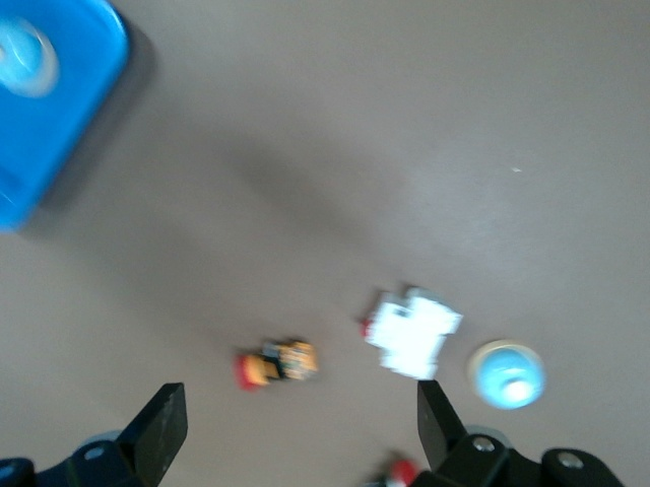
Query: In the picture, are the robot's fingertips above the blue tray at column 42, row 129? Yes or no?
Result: No.
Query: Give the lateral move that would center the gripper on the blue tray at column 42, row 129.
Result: Approximately 28.9cm left.
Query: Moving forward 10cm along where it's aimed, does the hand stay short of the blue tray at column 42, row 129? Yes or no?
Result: Yes.
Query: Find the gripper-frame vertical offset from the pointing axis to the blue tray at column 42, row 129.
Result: The gripper should go 15.3cm up.
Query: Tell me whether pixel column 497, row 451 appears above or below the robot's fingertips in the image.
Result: In the image, pixel column 497, row 451 is below the robot's fingertips.
